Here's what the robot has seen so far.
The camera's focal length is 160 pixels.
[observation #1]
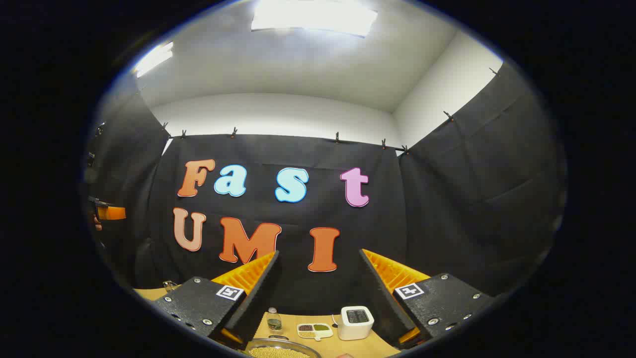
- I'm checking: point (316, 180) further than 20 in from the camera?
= yes
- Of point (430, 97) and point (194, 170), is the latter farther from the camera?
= no
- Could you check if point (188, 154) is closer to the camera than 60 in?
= yes
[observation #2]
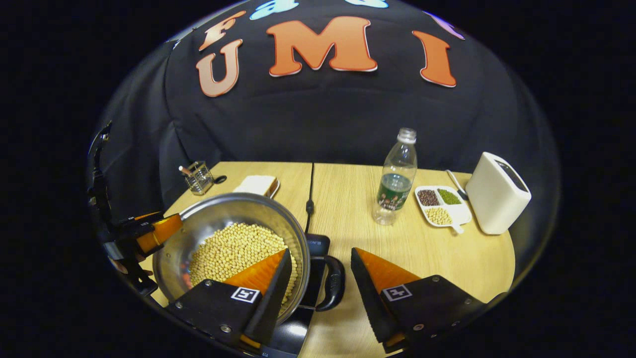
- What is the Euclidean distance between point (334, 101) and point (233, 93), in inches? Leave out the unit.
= 13.2
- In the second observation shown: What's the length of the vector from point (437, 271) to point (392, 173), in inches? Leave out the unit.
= 10.8
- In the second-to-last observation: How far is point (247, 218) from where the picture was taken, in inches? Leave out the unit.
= 24.4
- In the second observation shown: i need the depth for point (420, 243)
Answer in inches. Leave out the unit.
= 11.5
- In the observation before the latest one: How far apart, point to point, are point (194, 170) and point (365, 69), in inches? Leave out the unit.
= 77.2
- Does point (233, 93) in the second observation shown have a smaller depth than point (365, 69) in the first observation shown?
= yes
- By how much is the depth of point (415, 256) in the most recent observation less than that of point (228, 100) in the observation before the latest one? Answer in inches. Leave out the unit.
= 48.3
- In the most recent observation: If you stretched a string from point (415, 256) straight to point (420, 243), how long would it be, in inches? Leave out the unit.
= 1.6
